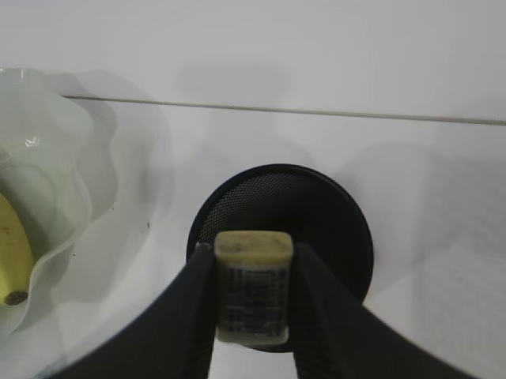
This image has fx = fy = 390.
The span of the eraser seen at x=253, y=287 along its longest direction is 0.034 m.
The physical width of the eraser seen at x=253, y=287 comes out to 0.019 m.
